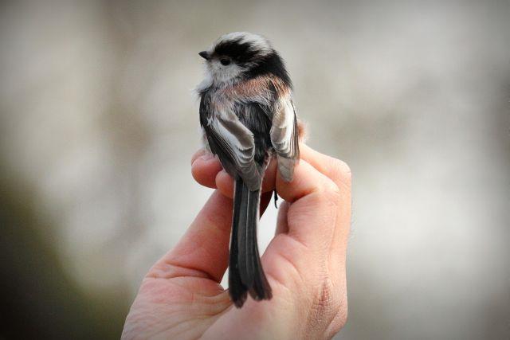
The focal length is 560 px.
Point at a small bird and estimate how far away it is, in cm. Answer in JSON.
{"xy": [247, 139], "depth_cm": 26.3}
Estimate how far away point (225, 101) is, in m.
0.294
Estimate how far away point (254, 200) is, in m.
0.236
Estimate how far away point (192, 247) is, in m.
0.265
